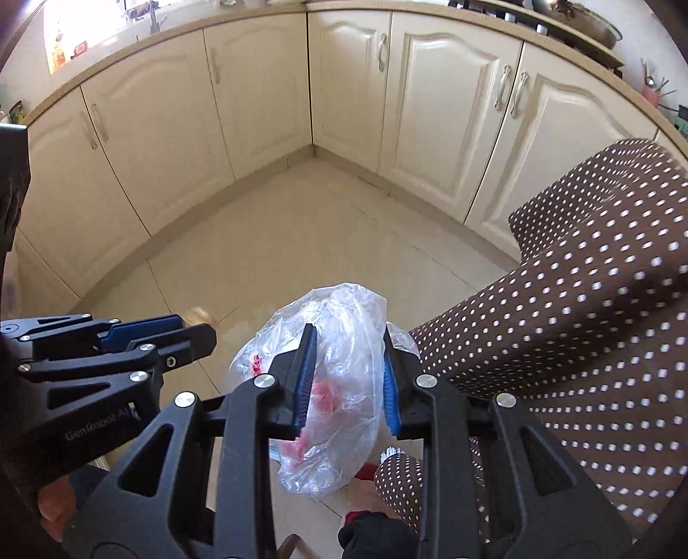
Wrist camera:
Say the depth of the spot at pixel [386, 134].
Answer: Depth: 897 mm.
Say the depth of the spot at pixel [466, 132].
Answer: Depth: 670 mm.
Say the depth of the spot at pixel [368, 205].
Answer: Depth: 1070 mm.
